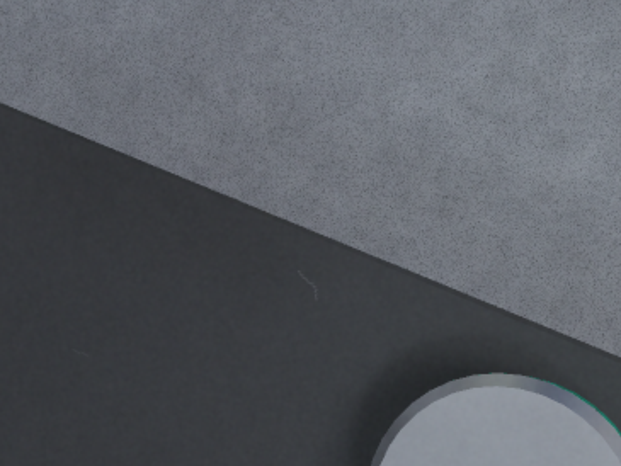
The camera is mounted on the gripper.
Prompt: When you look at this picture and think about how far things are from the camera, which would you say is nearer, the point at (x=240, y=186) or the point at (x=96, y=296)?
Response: the point at (x=96, y=296)

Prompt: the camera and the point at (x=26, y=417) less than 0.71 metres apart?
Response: yes

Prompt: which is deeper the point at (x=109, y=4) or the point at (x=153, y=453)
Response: the point at (x=109, y=4)

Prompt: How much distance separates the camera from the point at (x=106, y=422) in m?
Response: 0.315 metres

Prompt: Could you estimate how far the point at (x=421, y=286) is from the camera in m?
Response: 0.276 metres

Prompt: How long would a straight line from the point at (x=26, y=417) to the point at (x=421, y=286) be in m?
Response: 0.183 metres

